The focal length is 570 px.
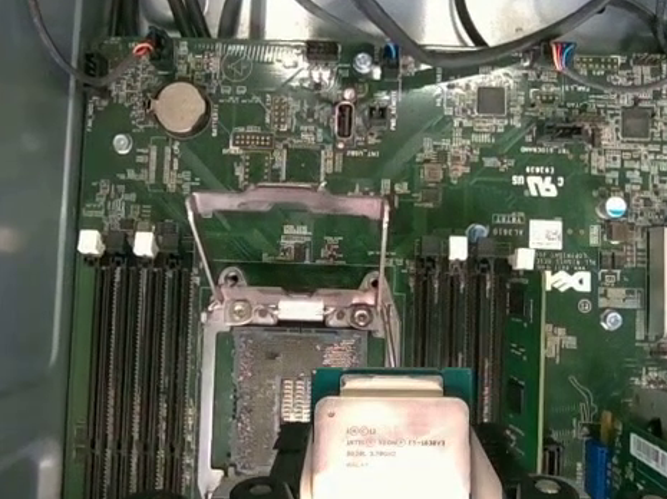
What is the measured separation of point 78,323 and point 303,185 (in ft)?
0.335

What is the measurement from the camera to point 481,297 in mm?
217

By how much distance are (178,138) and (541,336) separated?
6.09 inches

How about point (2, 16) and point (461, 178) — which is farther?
point (461, 178)

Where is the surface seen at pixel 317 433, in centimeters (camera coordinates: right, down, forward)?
(-0.4, 5.0, 15.7)

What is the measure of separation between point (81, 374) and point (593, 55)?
0.800 feet

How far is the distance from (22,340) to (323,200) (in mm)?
117

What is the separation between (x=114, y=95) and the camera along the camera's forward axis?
0.750 ft

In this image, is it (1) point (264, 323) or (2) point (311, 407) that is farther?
(1) point (264, 323)

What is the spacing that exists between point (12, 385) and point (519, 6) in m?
0.243

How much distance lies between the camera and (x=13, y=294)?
194 millimetres

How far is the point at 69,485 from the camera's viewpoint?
0.225m

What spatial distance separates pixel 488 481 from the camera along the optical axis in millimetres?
131

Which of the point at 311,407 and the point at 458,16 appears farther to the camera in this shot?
the point at 458,16

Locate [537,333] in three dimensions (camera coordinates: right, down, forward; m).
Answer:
(0.068, 0.028, 0.190)

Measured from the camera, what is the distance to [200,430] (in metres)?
0.224

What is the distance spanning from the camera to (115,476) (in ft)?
0.736

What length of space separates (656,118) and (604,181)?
3.3 cm

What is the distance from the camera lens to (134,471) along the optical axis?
0.735 ft

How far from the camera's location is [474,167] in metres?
0.222

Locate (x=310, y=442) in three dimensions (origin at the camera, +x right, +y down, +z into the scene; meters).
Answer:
(-0.006, 0.050, 0.150)
